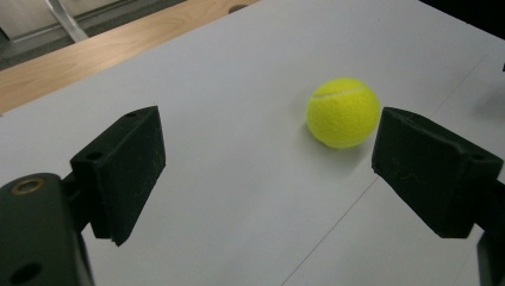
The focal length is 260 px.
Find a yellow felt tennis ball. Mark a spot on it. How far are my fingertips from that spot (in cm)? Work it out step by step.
Where the fingertips would meet: pixel (263, 131), depth: about 10.8 cm
Yellow felt tennis ball: pixel (344, 104), depth: about 22.2 cm
Forward = object depth - fingertip depth = 22.2 - 10.8 = 11.4 cm
Right of the fingertips: about 7.5 cm
Down from the fingertips: about -2.9 cm
Straight-line distance = sqrt(forward^2 + right^2 + down^2) = sqrt(11.4^2 + 7.5^2 + (-2.9)^2) = 14.0 cm
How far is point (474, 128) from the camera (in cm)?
29.7
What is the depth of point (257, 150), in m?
0.259
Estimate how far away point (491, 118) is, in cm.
30.7
